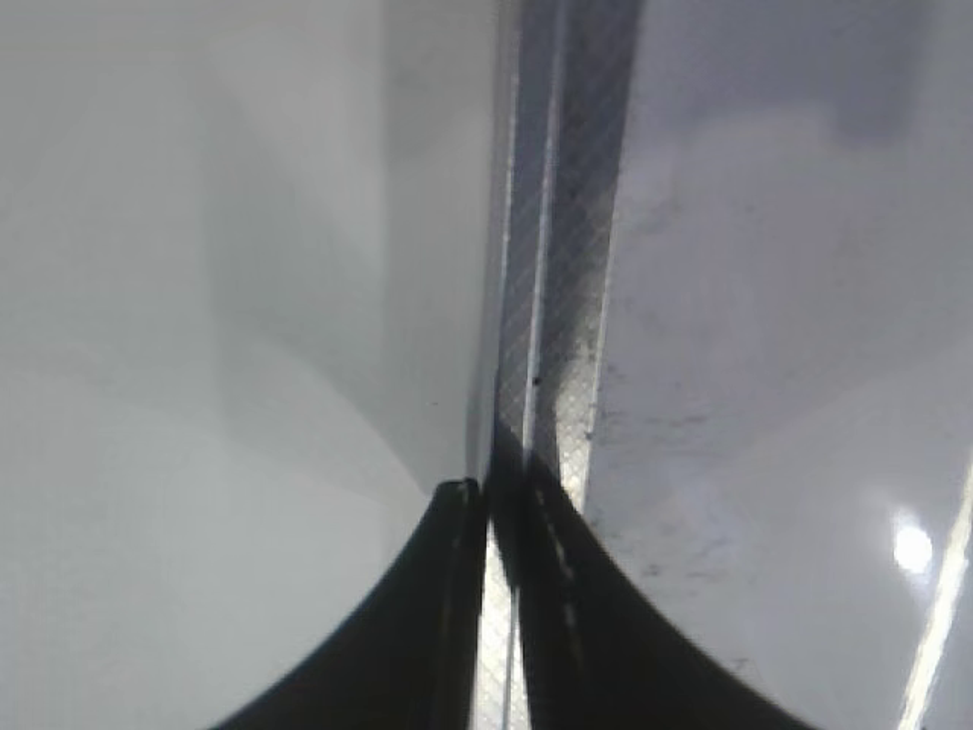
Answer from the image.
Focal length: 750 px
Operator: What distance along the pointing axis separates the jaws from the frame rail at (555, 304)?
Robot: Around 0.5 centimeters
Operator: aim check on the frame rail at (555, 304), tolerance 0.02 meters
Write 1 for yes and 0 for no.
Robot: 0
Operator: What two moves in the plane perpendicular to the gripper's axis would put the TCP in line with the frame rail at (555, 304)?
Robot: Right: 0.7 centimeters, up: 4.1 centimeters
